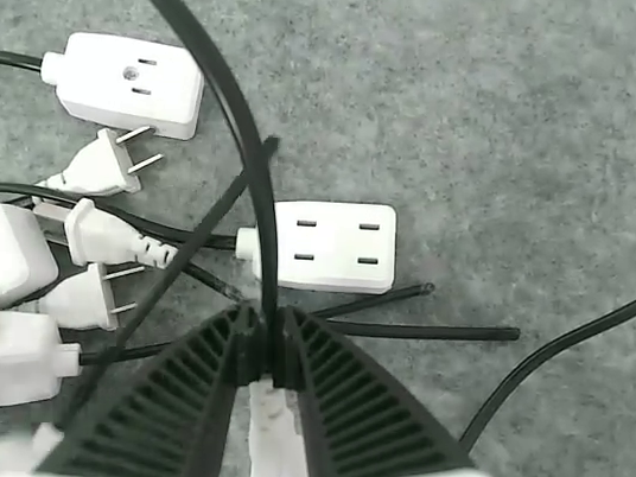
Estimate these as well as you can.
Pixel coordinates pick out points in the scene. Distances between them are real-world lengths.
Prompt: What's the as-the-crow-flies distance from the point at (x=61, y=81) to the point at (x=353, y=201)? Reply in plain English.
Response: Close to 0.12m.

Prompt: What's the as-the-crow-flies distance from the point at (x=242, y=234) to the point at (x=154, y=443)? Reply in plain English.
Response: Close to 0.11m.

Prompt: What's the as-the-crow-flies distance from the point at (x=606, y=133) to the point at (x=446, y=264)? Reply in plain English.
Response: Close to 0.08m.

